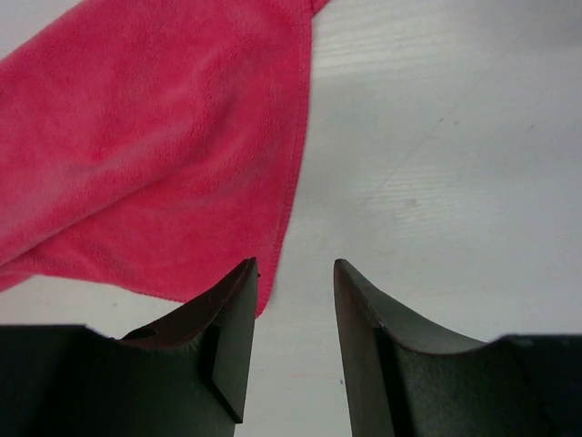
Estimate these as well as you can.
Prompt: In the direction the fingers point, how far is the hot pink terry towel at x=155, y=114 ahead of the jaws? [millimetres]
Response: 99

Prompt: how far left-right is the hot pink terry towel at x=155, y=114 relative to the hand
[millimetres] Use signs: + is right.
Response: -82

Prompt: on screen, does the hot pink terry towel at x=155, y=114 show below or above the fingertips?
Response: above

